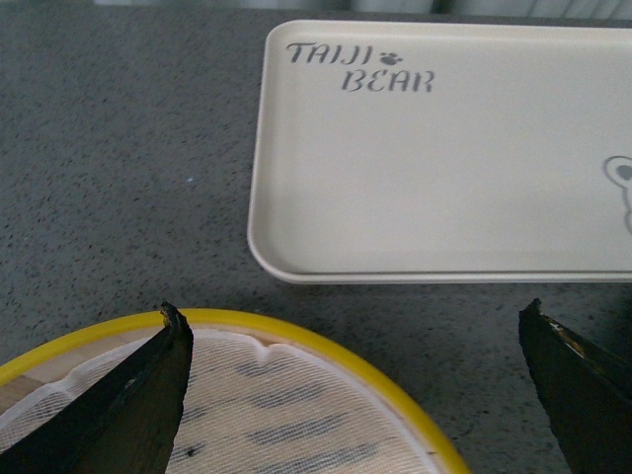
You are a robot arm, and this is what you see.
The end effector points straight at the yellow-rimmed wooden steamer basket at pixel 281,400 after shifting 0.024 m left and 0.071 m down.
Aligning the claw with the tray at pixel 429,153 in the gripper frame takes 0.075 m right and 0.022 m down.
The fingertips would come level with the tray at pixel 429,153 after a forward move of 0.208 m.
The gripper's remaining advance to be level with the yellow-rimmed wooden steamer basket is 0.030 m.
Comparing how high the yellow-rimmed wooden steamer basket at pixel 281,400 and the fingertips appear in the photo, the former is lower.
